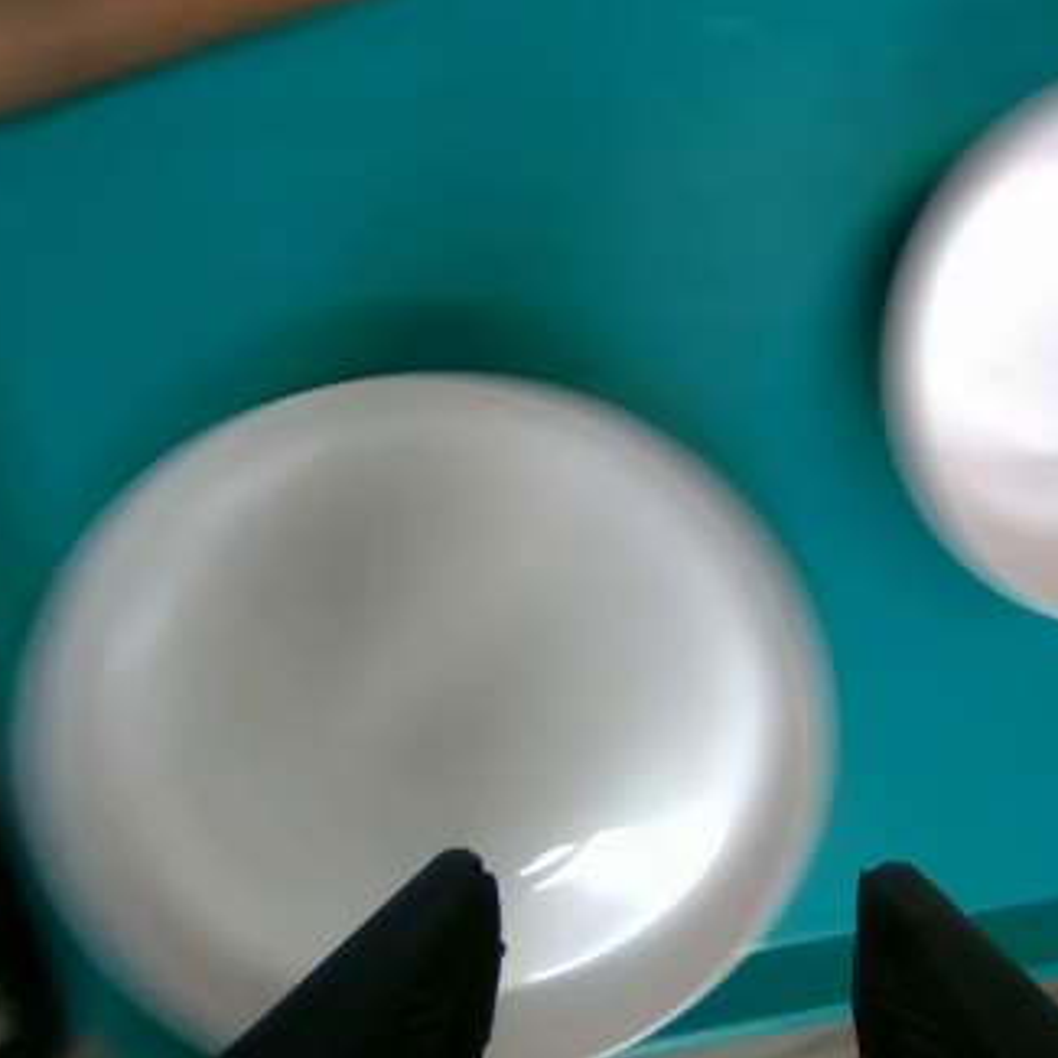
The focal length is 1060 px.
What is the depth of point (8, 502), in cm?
24.7
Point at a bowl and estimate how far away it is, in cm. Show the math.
Position in the image: (428, 629)
Edges: (28, 664), (823, 786)
Apparent span = √((823 − 28)² + (786 − 664)²) = 804 px
Actual span ≈ 19.8 cm
Distance = focal length × actual span / apparent span = 1060 × 19.8 / 804 = 26.1 cm
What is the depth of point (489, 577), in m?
0.263
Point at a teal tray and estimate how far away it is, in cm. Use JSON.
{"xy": [564, 170], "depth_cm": 24.7}
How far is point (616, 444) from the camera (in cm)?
25.9
